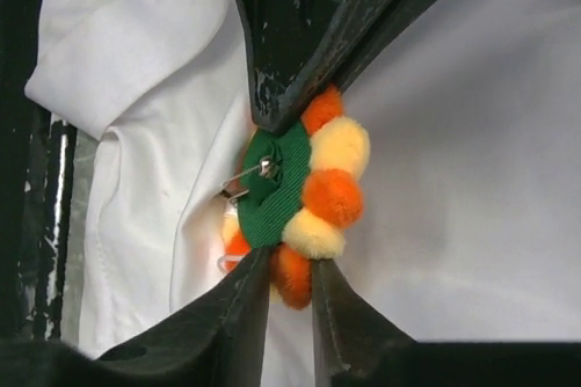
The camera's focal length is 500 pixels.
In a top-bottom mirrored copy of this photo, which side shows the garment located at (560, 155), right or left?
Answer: Right.
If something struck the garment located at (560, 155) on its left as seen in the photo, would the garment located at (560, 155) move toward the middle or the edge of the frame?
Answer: The edge.
